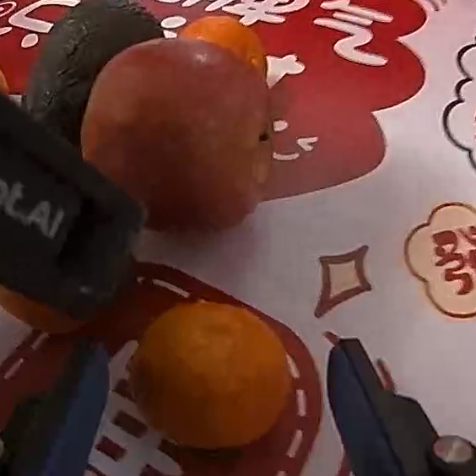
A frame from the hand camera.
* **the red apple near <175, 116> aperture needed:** 59 millimetres.
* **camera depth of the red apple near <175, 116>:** 144 millimetres.
